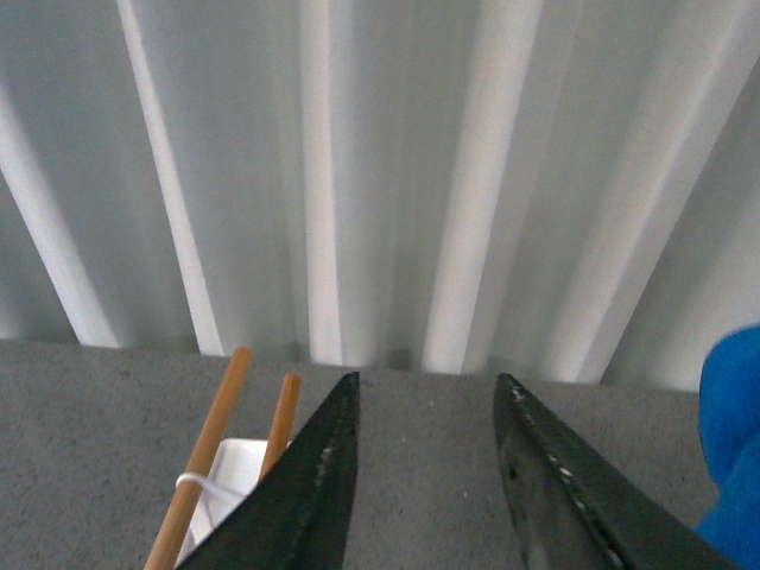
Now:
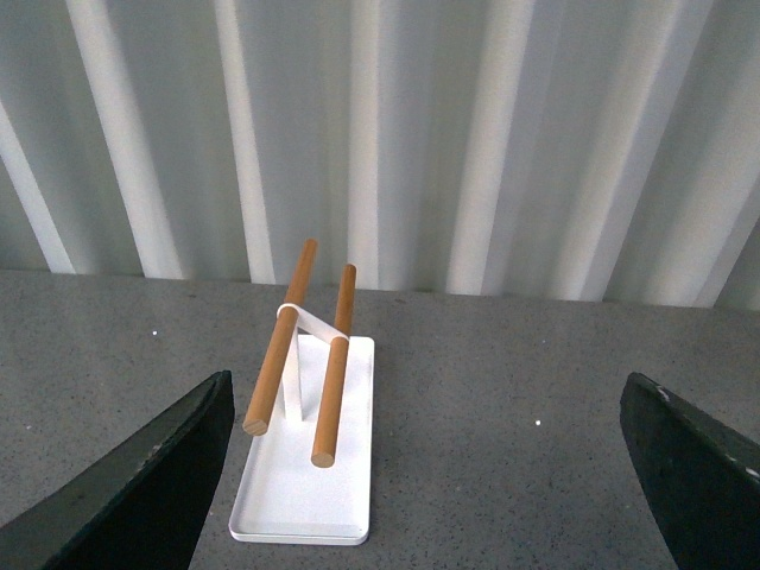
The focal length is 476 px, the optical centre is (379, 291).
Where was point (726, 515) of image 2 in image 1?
on the gripper
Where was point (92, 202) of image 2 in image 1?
[8, 261]
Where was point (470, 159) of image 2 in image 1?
[448, 231]
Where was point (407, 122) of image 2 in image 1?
[372, 189]
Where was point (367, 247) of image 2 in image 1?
[328, 322]
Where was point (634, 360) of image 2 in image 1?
[636, 475]
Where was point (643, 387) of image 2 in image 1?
on the gripper
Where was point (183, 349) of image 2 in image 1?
[100, 457]
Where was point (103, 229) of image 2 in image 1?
[26, 289]
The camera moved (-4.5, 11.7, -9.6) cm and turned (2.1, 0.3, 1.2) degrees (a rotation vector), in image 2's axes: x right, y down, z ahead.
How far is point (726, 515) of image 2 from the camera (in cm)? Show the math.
In image 1: it moves with the camera, so can't triangulate
Depth: about 7.2 cm
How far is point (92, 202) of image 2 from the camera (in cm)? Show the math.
In image 1: (8, 261)
Lens distortion: small
Without the rotation = (8, 261) rotated by (-2.1, -0.3, -1.2) degrees = (4, 286)
Parallax in x = 4 - 92 = -88 px
Pixels from centre = 4 - 379 = -375 px
Depth = (focal length * move right - pixels from centre * move ahead) / parallax = (476 * (-4.5) - (-375) * (-9.6)) / (-88) = (-2142 - 3600) / (-88) = -5742 / (-88) = 65.2 cm
